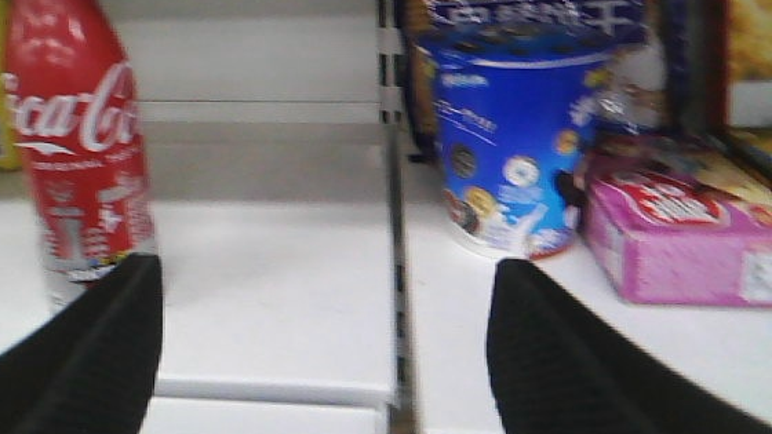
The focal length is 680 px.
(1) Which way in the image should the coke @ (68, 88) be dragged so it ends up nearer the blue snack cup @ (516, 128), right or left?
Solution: Right
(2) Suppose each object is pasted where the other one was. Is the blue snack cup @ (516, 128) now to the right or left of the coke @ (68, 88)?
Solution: Left
